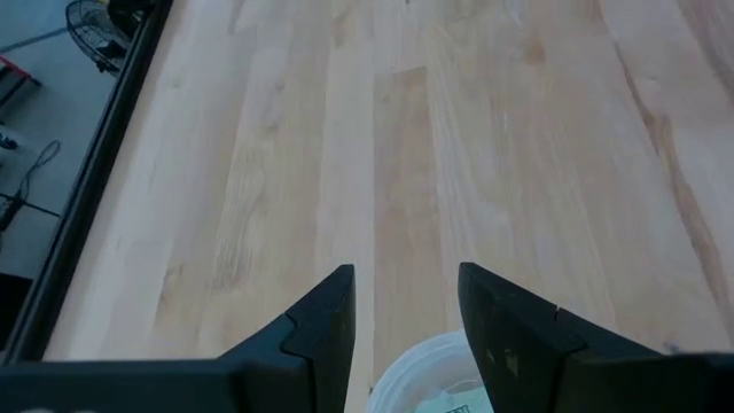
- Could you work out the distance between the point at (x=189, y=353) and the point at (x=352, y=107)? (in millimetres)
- Looks like 241 mm.
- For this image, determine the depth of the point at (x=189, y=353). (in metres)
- 0.279 m or so.
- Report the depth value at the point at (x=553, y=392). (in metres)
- Looks like 0.061 m.
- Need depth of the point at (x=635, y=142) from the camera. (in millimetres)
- 242 mm.
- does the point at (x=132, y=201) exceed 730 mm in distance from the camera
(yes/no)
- No
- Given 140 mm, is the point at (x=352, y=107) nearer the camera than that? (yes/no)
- No
